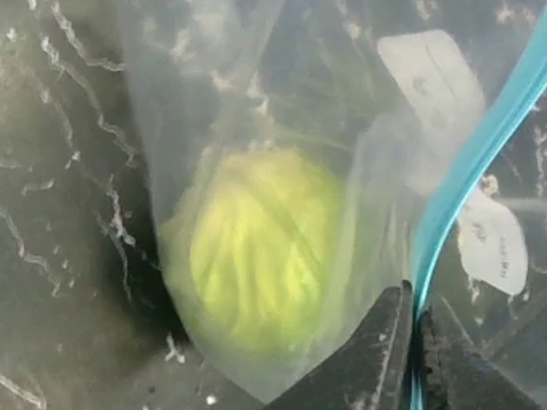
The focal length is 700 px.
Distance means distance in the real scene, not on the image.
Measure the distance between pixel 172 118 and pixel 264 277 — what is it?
10.3cm

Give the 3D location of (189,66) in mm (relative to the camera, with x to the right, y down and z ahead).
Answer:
(-39, -68, 360)

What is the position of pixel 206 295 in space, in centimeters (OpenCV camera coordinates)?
(-2.7, 4.0, 31.8)

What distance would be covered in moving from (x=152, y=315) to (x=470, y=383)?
0.292m

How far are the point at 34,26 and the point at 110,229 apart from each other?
9.8 centimetres

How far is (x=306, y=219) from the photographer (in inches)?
11.95

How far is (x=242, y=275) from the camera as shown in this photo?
1.016 ft

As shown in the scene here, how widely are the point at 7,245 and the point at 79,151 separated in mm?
53

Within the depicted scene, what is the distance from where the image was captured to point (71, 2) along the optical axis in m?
0.355

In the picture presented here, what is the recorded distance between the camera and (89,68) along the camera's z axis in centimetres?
35.7

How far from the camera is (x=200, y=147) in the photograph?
1.145 feet

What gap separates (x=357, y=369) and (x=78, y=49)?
0.296 meters

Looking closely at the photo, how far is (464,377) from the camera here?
0.293 ft

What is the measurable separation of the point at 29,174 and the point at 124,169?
0.042 meters

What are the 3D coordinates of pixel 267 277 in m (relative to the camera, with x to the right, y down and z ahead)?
(-0.001, 0.031, 0.304)

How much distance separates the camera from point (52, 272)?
34.3 cm

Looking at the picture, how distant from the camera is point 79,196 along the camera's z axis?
1.153ft

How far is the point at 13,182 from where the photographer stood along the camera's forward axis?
338mm
